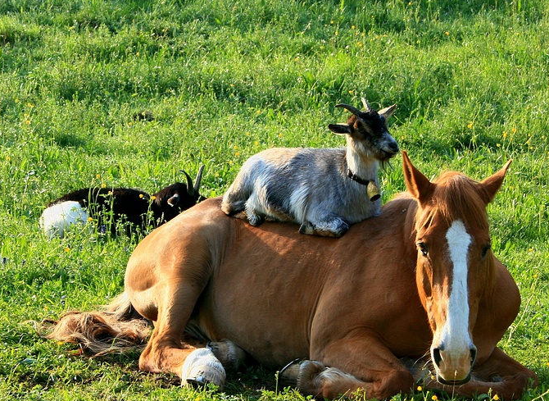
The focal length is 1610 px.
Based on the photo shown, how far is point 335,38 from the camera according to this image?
26254 millimetres

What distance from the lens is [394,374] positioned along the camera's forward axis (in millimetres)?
10026

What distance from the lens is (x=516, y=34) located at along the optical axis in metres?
26.5

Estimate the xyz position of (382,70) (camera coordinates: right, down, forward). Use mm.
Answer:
(1602, -1937, 23959)

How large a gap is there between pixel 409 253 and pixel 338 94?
12555mm

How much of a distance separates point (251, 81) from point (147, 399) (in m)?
14.0

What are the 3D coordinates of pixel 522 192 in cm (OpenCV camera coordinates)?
(289, -10, 1879)

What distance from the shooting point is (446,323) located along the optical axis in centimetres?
898

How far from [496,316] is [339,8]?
18302mm

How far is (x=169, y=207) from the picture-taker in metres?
16.7

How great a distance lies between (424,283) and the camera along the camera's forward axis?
994 cm

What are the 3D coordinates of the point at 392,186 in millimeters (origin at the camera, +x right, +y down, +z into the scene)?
(1342, -159, 18388)

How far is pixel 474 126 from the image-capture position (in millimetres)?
21465

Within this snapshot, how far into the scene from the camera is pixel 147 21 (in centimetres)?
2731

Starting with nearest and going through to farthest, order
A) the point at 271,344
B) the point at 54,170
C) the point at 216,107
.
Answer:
the point at 271,344
the point at 54,170
the point at 216,107

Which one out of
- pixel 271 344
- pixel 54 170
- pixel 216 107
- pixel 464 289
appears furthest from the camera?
pixel 216 107

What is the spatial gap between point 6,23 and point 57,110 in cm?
525

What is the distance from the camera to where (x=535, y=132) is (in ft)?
70.9

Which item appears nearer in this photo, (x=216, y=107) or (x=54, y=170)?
(x=54, y=170)

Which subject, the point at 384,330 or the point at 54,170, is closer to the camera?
the point at 384,330

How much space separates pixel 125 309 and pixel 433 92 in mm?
10947

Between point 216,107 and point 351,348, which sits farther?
point 216,107

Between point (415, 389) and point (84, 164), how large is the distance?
1003cm
